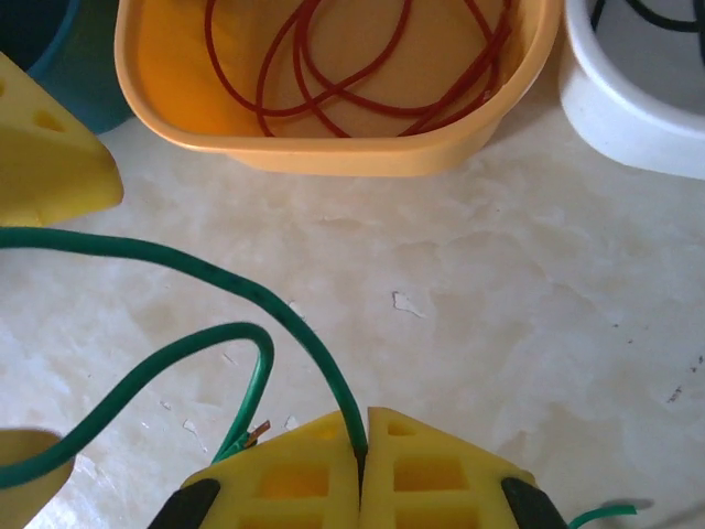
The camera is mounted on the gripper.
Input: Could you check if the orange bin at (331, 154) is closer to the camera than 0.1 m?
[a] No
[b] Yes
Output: a
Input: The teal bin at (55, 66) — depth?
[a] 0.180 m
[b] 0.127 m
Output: a
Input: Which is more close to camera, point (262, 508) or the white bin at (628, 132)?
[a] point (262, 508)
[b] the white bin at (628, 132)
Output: a
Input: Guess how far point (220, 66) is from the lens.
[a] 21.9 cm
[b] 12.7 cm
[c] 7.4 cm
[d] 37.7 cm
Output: a
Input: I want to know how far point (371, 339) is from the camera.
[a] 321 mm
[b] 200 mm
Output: b
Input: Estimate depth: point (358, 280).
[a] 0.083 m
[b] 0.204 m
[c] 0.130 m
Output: b
